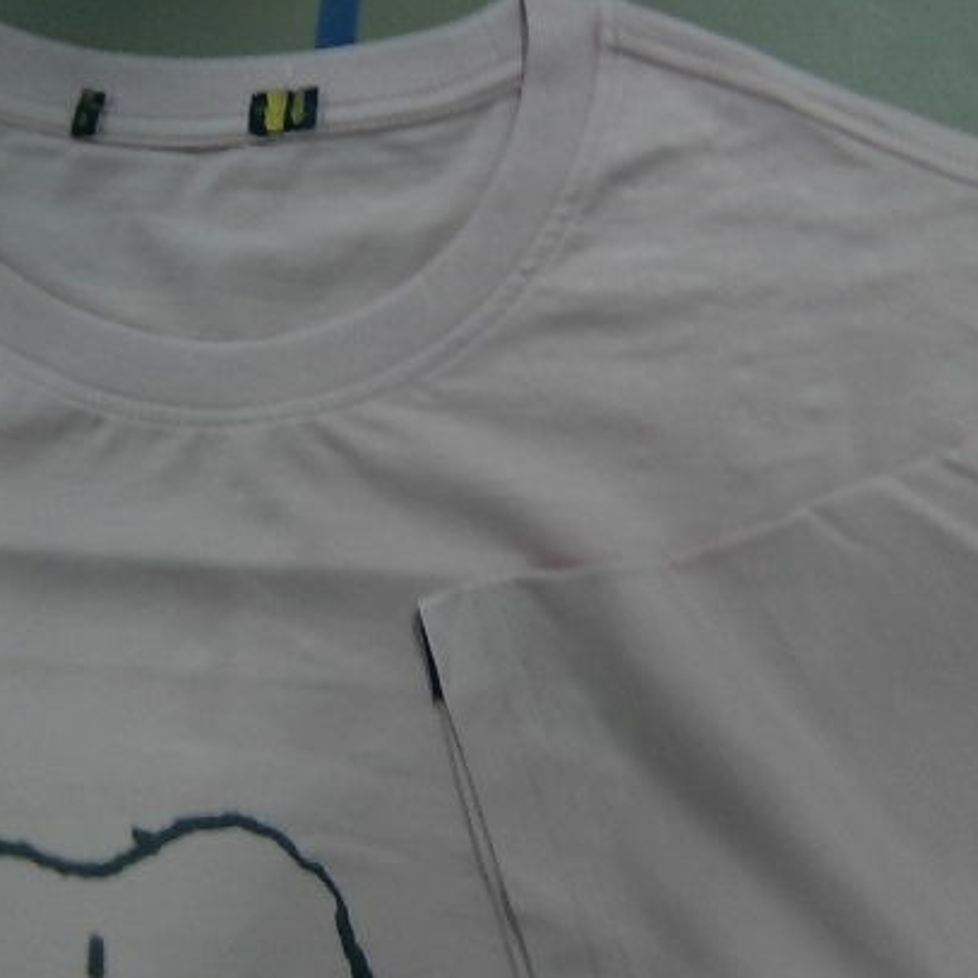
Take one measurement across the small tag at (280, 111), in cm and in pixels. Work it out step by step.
True size ≈ 1.7 cm
Edge pixels: (247, 114), (314, 109)
Size in the image = √((314 - 247)² + (114 - 109)²) = 67 px
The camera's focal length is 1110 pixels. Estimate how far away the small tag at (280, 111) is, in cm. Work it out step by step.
Depth = focal length · true size / size in the image = 1110 · 1.7 / 67 = 28.2 cm
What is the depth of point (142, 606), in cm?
24.6
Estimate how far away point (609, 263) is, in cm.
24.9
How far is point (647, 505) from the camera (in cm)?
23.6
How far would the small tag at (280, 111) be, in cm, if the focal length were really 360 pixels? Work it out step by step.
Depth = focal length · true size / size in the image = 360 · 1.7 / 67 = 9.1 cm
